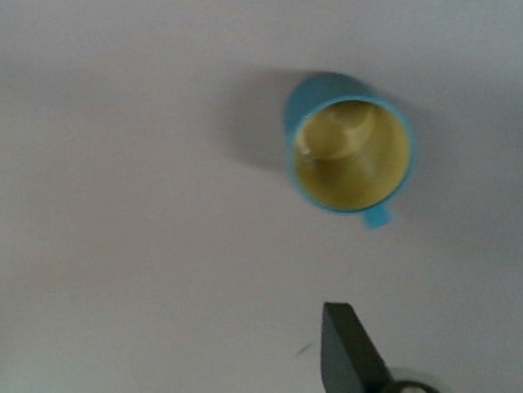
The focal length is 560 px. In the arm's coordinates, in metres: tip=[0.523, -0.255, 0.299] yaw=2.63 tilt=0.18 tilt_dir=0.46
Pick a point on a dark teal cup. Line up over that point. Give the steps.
Dark teal cup: pixel (349, 153)
Spot straight below the gripper: (217, 113)
Gap right in the image ≈ 0.108 m
Gap up in the image ≈ -0.031 m
Image right, in the arm's axes = (cos(yaw), sin(yaw)) = (cos(2.63), sin(2.63)) = (-0.872, 0.490)
Image up, in the arm's axes = (-sin(yaw), cos(yaw)) = (-0.490, -0.872)
Move = gap right × image right + gap up × image up = 0.108 × (-0.872, 0.490) + (-0.031) × (-0.490, -0.872) = (-0.079, 0.080) m
New position = tip + move = (0.523, -0.255) + (-0.079, 0.080) = (0.444, -0.175) m
Distance to move = √((-0.079)² + 0.080²) = 0.112 m
Already lined up (within 0.02 m)? 0.112 ≥ 0.02, so no
